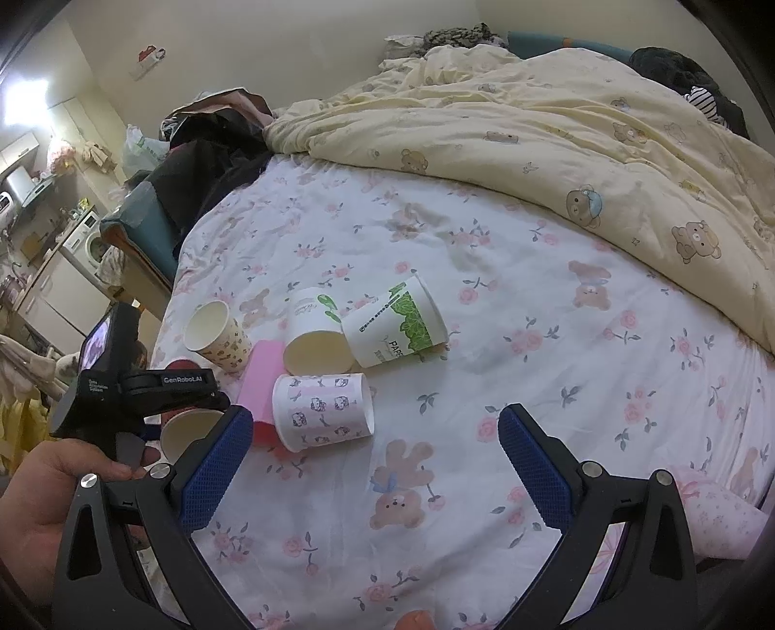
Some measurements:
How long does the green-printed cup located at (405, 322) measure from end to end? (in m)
0.082 meters
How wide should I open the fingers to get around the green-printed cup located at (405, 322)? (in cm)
5.5 centimeters
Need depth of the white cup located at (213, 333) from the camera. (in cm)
29.8 centimeters
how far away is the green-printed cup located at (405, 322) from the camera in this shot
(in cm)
24.8 centimeters
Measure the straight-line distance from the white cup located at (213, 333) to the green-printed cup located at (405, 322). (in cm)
21.1 centimeters
